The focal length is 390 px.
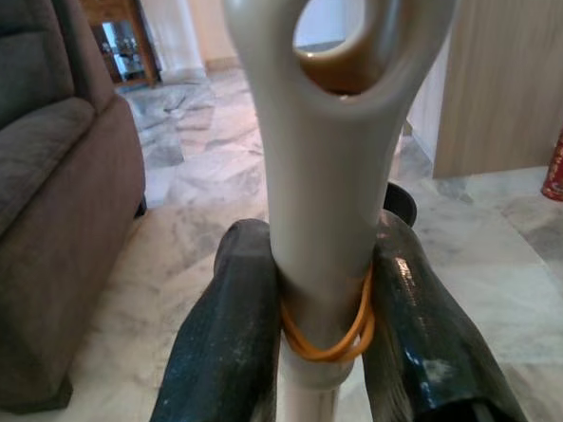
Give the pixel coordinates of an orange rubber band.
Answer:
(322, 355)

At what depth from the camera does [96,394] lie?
37.64 inches

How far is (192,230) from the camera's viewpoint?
1441 millimetres

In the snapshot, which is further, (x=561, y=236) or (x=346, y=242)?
(x=561, y=236)

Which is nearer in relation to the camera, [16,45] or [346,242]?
[346,242]

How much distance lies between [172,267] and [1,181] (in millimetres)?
572

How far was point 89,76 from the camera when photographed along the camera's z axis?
3.837ft

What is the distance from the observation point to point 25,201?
2.799 ft

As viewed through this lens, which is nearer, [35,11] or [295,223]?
[295,223]

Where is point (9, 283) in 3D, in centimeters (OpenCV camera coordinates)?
(-57.3, 15.2, 82.3)

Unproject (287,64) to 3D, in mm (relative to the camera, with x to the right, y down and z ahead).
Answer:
(1, -31, 81)

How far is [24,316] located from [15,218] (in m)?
0.21

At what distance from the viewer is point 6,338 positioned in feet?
2.71

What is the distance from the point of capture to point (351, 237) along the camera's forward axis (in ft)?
0.22

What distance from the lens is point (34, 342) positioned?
2.769ft

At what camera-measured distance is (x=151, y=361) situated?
101.5 cm

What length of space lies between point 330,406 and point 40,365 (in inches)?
37.68

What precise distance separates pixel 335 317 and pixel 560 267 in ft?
4.18
